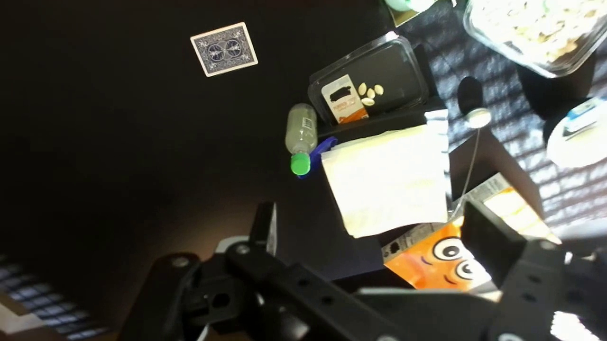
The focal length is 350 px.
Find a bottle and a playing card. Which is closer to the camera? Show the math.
Bottle: at (300, 139), depth ~ 48.3 cm
Playing card: at (222, 45), depth ~ 53.6 cm
Depths: 48.3 < 53.6
Answer: bottle
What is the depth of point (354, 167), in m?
0.54
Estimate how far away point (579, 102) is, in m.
0.53
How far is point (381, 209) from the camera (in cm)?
58.7
